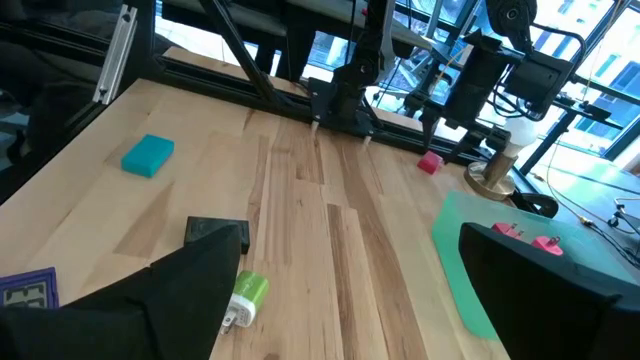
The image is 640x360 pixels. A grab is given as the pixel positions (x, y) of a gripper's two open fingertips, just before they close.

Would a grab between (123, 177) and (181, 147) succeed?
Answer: Yes

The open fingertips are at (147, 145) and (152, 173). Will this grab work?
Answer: No

